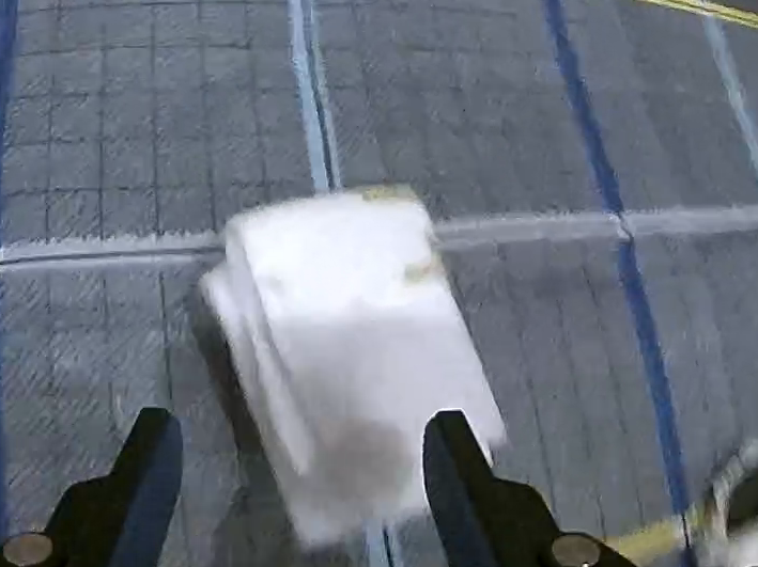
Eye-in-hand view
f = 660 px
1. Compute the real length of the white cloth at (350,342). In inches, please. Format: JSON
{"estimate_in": 3.3}
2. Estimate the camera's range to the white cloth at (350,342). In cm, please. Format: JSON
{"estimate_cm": 15.9}
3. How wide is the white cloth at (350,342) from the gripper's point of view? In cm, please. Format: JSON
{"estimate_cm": 5.9}
